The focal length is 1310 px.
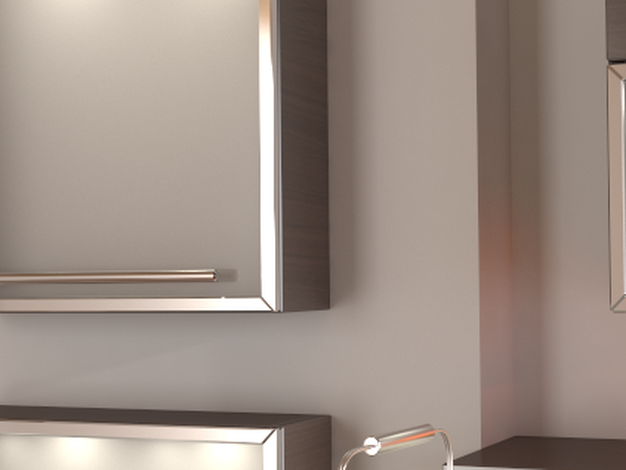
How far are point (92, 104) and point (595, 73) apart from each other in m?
0.72

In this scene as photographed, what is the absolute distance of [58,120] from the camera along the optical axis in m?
1.90

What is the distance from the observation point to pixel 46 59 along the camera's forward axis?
191 centimetres

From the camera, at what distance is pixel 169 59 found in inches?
71.8

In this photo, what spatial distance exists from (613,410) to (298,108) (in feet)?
2.03

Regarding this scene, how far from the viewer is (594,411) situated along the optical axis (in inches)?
73.1

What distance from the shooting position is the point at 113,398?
6.70ft

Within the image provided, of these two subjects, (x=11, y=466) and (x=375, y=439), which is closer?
(x=375, y=439)

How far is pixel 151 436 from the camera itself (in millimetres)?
1813

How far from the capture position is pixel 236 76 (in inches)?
69.9

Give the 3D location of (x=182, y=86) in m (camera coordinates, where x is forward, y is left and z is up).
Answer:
(1.81, 0.18, 0.20)

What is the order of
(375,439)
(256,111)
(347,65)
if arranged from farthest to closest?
(347,65)
(256,111)
(375,439)

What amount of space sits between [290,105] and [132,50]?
0.79ft

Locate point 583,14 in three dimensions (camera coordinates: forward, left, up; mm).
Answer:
(1877, -392, 321)

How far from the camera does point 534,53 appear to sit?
1909mm

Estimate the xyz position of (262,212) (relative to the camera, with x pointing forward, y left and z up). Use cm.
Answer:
(174, 7, 3)

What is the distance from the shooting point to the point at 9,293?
6.34 feet

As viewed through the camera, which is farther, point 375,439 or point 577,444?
point 577,444

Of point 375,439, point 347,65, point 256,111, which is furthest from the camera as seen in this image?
point 347,65

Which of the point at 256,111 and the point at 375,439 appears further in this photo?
the point at 256,111

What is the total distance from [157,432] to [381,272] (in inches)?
14.8

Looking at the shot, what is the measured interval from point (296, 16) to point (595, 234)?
0.52m

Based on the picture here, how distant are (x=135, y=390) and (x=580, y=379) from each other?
67cm
